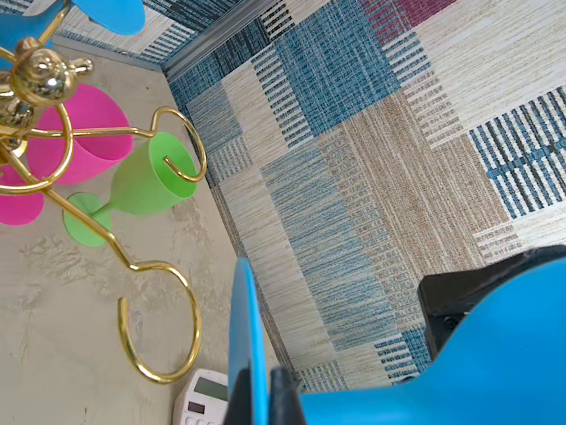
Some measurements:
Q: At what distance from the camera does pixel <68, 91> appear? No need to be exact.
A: Looks like 14 cm.
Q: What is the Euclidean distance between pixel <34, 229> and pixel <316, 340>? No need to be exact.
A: My estimate is 59 cm.
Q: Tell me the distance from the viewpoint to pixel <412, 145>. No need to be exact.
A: Approximately 71 cm.
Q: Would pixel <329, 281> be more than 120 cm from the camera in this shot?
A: No.
